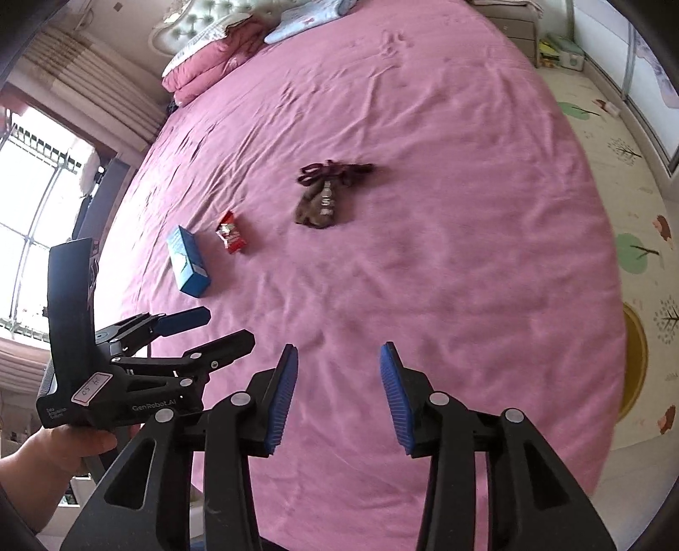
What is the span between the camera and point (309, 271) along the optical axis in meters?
0.341

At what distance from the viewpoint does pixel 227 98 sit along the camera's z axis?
780 mm

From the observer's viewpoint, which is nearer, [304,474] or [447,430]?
[447,430]

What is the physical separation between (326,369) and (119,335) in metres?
0.219

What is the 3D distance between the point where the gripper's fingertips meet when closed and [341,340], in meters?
0.165

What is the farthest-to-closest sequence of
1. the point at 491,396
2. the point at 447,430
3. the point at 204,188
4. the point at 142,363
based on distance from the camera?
the point at 204,188
the point at 491,396
the point at 142,363
the point at 447,430

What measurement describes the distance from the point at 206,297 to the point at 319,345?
9.83 inches

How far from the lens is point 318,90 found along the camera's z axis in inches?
19.12

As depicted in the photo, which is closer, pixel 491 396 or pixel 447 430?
pixel 447 430

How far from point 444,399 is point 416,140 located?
363 millimetres

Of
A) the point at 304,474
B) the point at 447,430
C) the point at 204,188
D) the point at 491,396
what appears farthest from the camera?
the point at 204,188

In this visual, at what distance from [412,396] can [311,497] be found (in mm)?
279

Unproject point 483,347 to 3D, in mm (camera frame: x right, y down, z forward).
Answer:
(145, 63, 225)

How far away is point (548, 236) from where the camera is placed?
222 mm

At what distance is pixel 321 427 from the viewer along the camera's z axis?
10.60 inches

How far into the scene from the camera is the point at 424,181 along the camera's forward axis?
1.001 feet

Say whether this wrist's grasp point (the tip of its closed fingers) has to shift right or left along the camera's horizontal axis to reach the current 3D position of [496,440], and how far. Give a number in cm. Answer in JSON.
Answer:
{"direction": "right", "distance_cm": 4.9}

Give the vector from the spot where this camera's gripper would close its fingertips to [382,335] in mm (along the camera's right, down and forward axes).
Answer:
(47, 18, 144)

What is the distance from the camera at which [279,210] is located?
40.7cm

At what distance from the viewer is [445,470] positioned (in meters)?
0.049

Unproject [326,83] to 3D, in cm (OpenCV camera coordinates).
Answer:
(-2.8, -47.7, 48.2)

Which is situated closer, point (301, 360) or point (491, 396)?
point (491, 396)

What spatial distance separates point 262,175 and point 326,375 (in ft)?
1.265

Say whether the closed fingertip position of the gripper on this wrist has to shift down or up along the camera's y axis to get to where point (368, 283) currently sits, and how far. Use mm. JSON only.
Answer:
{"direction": "up", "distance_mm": 38}

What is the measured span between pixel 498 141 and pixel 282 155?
37.9 centimetres

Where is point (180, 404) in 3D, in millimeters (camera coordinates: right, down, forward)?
(-82, 63, 108)

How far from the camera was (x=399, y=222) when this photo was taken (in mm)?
305
